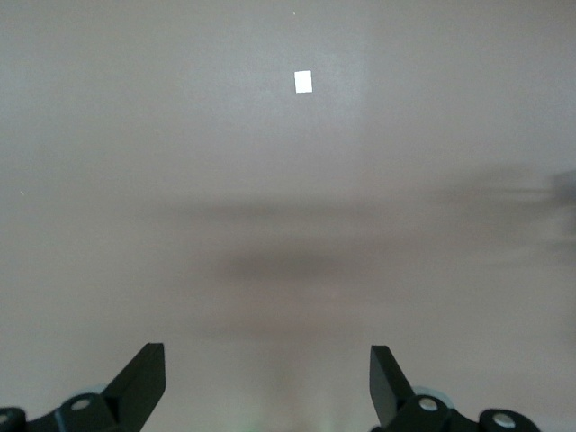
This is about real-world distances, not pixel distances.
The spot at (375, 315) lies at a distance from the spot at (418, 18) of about 47.2 cm.
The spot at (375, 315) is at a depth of 61.4 cm.
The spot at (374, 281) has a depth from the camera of 59.7 cm.
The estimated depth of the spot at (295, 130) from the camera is 53.2 cm.
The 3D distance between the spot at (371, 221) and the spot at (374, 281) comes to 10.6 cm.
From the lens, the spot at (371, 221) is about 56.9 cm away.
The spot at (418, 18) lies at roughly 49.2 cm from the camera.
